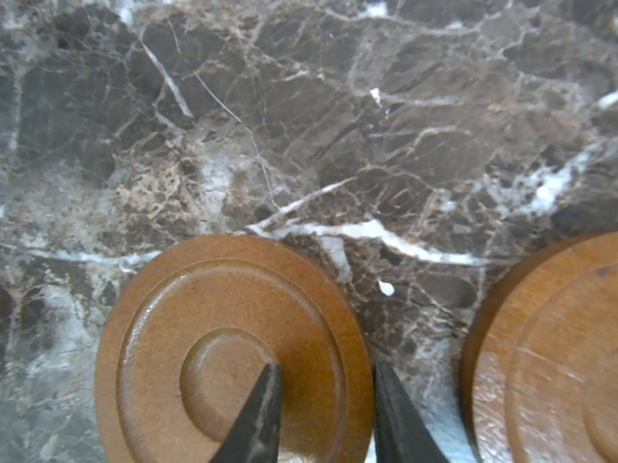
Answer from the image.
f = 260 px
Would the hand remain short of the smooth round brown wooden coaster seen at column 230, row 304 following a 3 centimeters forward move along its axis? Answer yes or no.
No
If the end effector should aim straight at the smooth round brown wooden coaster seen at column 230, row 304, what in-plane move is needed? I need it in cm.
left 3.5, up 2.2
